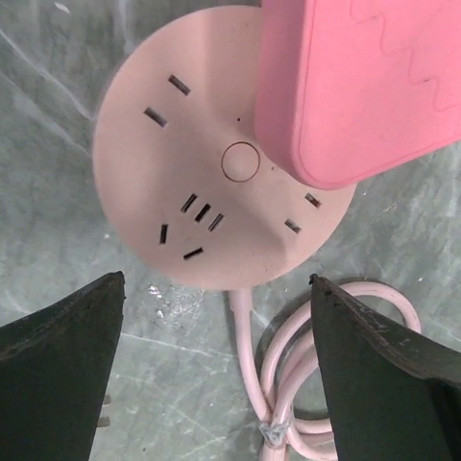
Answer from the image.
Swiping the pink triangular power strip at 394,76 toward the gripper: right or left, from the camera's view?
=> left
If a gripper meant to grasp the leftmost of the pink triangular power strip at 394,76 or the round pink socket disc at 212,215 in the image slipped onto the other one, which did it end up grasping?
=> the pink triangular power strip
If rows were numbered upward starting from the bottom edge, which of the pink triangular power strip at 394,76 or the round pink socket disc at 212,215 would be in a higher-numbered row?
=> the pink triangular power strip
